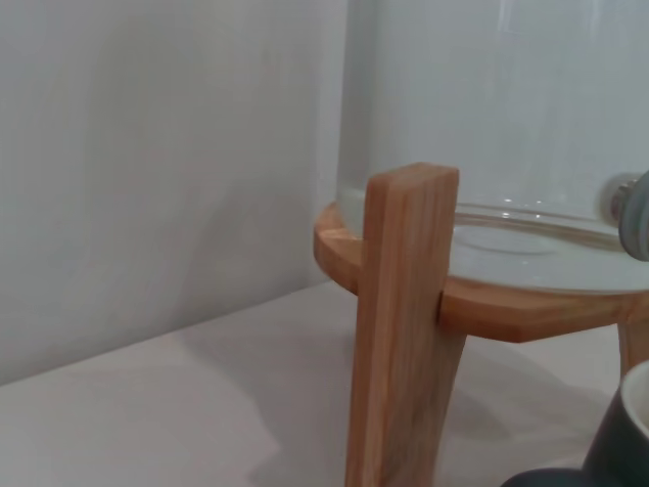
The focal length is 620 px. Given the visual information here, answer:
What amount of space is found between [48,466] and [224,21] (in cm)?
24.7

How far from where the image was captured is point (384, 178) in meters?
0.17

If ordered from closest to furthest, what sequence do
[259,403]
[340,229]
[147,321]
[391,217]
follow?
[391,217], [340,229], [259,403], [147,321]

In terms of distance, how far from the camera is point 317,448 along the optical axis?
0.935ft

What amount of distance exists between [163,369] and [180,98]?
0.15 meters

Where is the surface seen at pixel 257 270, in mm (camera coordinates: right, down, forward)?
(-47, 19, 434)

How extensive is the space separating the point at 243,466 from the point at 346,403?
0.07 meters

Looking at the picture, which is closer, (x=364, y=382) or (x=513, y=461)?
(x=364, y=382)

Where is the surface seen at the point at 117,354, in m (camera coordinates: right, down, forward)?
(-0.118, 0.063, 0.354)

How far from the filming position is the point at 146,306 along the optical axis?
382 mm

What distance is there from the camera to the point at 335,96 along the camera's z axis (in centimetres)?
43.5

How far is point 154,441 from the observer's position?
11.17 inches

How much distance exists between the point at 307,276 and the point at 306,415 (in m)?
0.17

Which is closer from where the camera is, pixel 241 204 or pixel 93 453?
pixel 93 453

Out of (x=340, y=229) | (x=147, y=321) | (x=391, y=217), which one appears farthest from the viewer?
(x=147, y=321)

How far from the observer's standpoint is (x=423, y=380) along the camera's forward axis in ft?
0.68

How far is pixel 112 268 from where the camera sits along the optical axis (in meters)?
0.36

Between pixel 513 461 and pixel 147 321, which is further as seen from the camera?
pixel 147 321

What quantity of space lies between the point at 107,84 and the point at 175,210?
0.274 ft

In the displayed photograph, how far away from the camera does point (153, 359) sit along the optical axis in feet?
1.15

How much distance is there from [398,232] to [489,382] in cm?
20.5

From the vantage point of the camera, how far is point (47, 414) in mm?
299

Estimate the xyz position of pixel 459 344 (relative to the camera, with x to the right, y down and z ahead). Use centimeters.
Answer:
(4.8, 3.6, 22.4)
